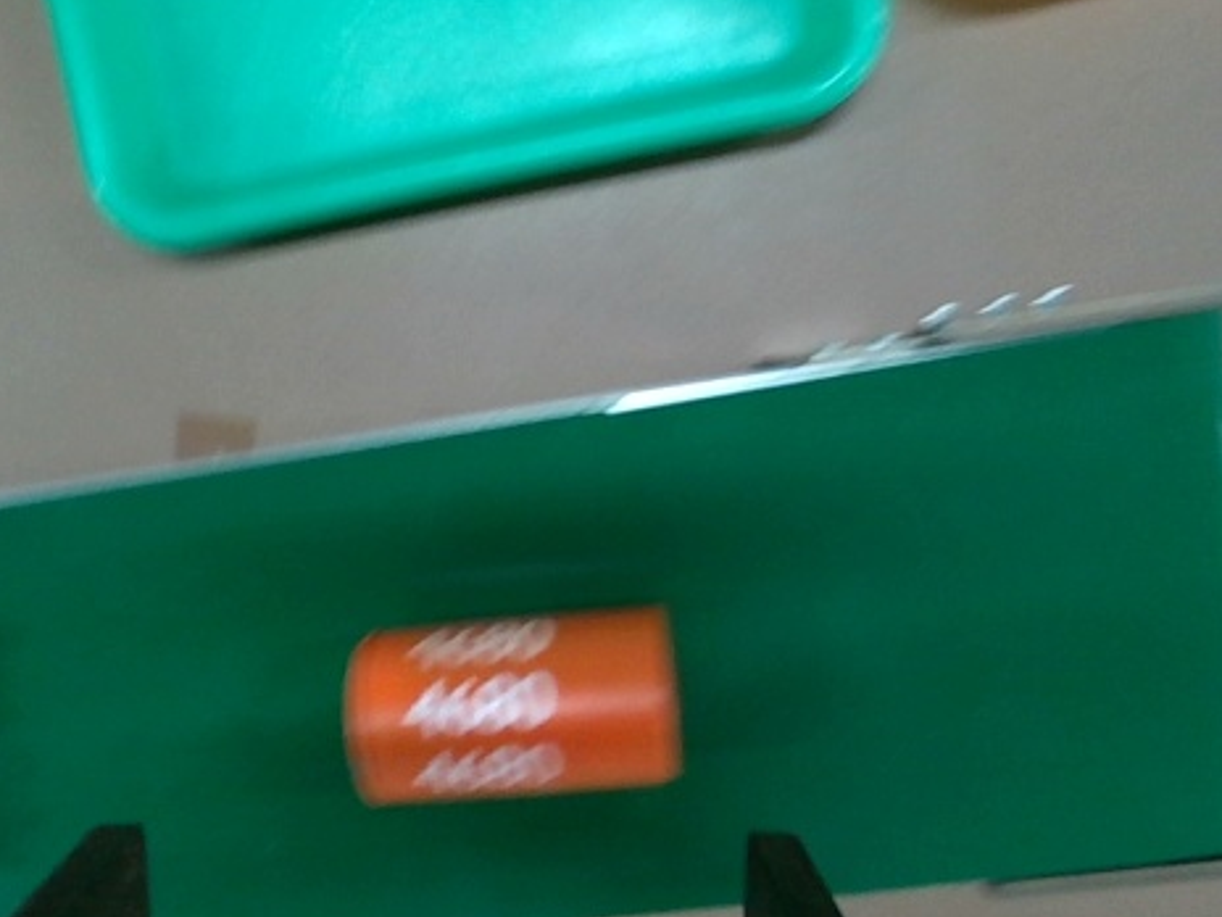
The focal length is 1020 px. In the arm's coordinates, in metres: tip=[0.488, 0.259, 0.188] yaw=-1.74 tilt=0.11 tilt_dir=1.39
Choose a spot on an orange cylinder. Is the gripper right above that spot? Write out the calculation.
Orange cylinder: at (549, 704)
Going straight down, the gripper lands at: (518, 683)
Error right in the image ≈ 0.008 m
Error up in the image ≈ -0.005 m
Image right, in the arm's axes = (cos(yaw), sin(yaw)) = (cos(-1.74), sin(-1.74)) = (-0.168, -0.986)
Image up, in the arm's axes = (-sin(yaw), cos(yaw)) = (0.986, -0.168)
Move = error right × image right + error up × image up = 0.008 × (-0.168, -0.986) + (-0.005) × (0.986, -0.168) = (-0.006, -0.007) m
Target = tip + move = (0.488, 0.259) + (-0.006, -0.007) = (0.482, 0.252) m
Distance to move = √((-0.006)² + (-0.007)²) = 0.009 m
Lined up (within 0.02 m)? 0.009 < 0.02, so yes
